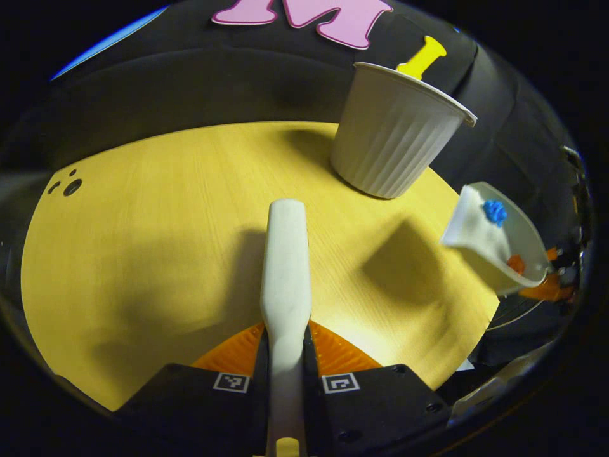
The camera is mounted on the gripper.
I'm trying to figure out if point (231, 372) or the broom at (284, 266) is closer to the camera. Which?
Between point (231, 372) and the broom at (284, 266), the one closer to the camera is point (231, 372).
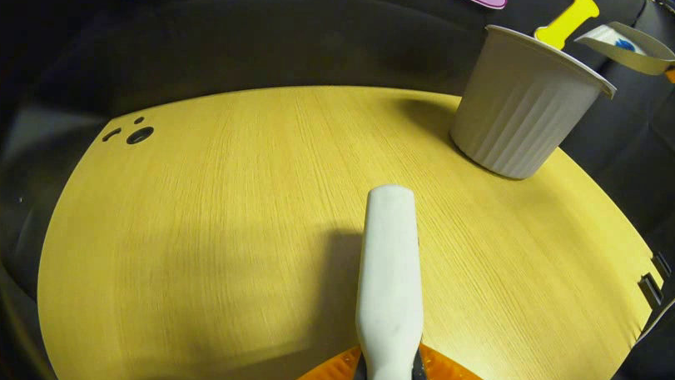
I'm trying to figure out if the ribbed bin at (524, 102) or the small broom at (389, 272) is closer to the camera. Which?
Between the ribbed bin at (524, 102) and the small broom at (389, 272), the one closer to the camera is the small broom.
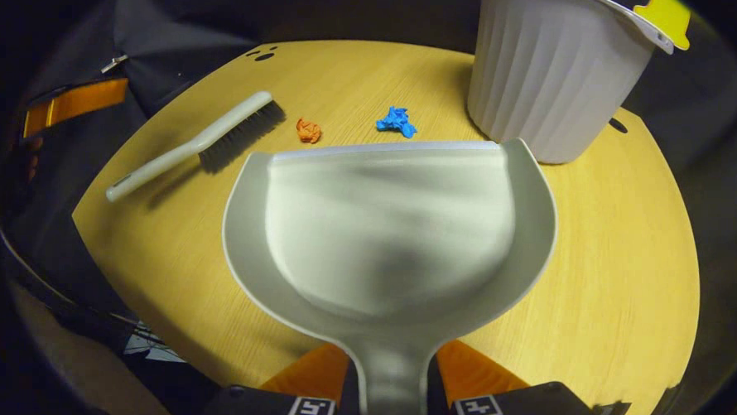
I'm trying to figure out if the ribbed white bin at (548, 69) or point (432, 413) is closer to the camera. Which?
Between the ribbed white bin at (548, 69) and point (432, 413), the one closer to the camera is point (432, 413).
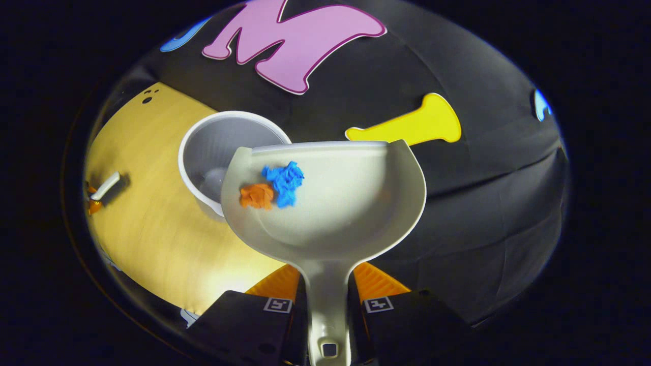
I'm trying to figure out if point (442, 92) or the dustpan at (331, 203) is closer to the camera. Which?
Between point (442, 92) and the dustpan at (331, 203), the one closer to the camera is the dustpan at (331, 203).
